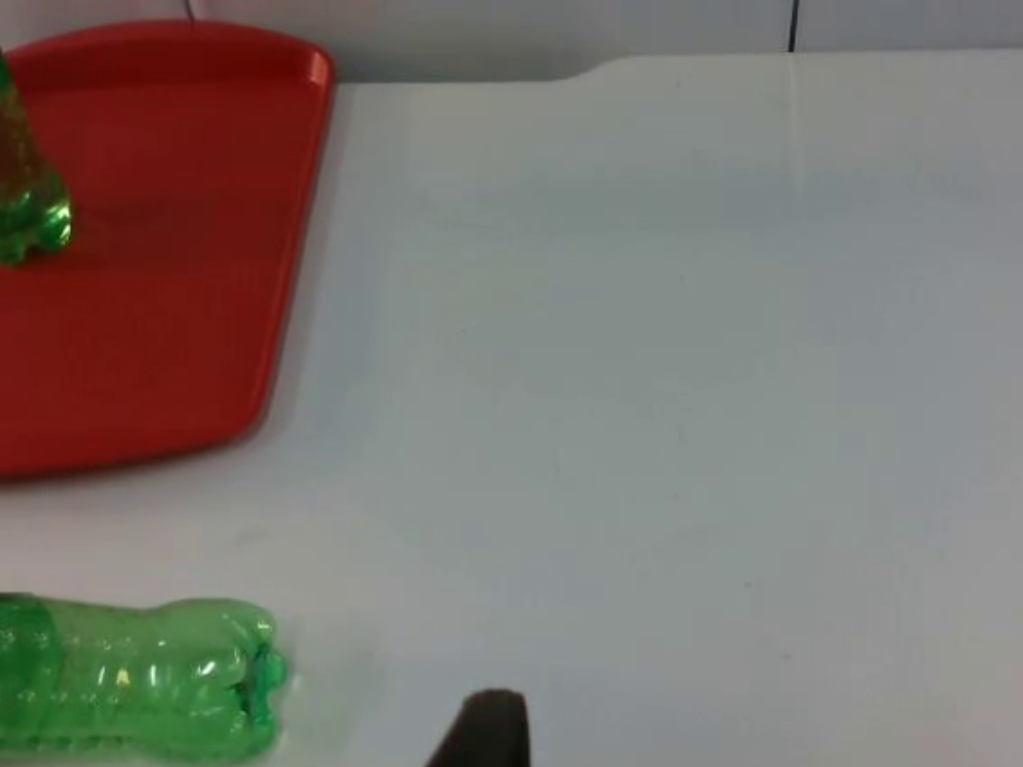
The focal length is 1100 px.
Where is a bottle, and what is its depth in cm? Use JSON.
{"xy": [174, 681], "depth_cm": 39.8}
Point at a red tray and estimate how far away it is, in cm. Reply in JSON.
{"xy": [183, 130], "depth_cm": 69.5}
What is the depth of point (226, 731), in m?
0.396
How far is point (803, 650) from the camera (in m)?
0.438
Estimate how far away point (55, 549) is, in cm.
49.1
